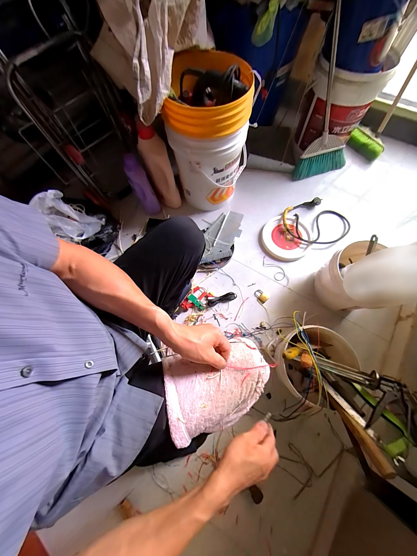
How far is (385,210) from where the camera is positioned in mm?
1501

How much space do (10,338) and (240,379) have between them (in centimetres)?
37.1

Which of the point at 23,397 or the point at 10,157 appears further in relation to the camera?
the point at 10,157

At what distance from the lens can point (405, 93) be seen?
3.257 ft

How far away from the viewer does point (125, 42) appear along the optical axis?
1.576 feet

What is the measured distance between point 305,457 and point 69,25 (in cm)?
152.7

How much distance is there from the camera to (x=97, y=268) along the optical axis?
36.4cm

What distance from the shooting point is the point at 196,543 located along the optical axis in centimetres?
59.1

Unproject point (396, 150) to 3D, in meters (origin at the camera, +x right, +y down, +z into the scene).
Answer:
(1.106, -0.748, 1.197)

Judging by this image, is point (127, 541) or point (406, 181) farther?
point (406, 181)

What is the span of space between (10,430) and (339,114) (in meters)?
1.35

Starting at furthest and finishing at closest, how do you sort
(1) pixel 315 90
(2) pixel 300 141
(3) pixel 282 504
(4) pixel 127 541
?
(2) pixel 300 141 → (1) pixel 315 90 → (3) pixel 282 504 → (4) pixel 127 541

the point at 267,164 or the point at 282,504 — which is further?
the point at 267,164

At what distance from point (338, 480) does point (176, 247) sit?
83.6cm

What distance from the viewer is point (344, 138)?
99.9 centimetres

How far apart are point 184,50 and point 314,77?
0.62 metres

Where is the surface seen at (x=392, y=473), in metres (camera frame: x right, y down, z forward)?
(0.366, 0.388, 0.405)

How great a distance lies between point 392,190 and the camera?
1382 mm

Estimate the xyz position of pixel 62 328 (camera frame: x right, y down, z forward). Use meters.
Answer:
(-0.185, 0.064, 0.259)

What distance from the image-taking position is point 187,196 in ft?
3.17

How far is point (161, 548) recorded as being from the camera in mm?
271

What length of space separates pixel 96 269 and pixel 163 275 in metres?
0.13

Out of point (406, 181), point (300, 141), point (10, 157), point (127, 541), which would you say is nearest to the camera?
point (127, 541)
